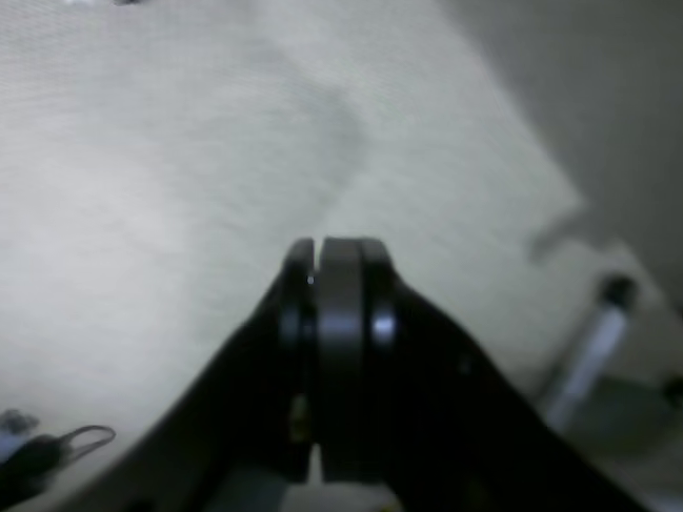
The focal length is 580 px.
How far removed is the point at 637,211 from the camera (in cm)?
28.5

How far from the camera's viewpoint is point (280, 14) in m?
0.231

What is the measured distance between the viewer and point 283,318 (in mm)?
93

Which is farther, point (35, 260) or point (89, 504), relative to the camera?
point (35, 260)

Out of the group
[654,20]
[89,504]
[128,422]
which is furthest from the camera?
[128,422]

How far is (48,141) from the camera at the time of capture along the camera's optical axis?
248 millimetres

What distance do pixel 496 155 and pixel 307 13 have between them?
4.03 inches

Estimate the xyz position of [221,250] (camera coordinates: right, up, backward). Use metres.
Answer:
(-0.058, 0.002, -0.280)

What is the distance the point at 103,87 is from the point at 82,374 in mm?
158

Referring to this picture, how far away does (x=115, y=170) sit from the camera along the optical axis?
257 mm

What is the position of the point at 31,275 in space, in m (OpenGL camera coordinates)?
(-0.149, -0.010, -0.278)

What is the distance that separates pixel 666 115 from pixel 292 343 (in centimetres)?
24.0

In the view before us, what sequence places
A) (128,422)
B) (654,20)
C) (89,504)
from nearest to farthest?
1. (89,504)
2. (654,20)
3. (128,422)

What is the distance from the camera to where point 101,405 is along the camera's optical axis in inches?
12.80

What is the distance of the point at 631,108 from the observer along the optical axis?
259 mm

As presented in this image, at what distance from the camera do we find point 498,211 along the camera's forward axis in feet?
0.920

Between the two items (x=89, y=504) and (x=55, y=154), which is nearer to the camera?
(x=89, y=504)

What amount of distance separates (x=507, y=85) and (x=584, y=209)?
0.076m

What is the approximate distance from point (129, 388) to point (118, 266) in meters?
0.081

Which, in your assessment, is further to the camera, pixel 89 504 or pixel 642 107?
pixel 642 107

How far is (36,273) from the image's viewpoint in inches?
10.93

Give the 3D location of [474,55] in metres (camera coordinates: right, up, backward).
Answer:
(0.055, 0.082, -0.244)

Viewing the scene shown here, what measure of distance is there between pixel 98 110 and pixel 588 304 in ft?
0.849
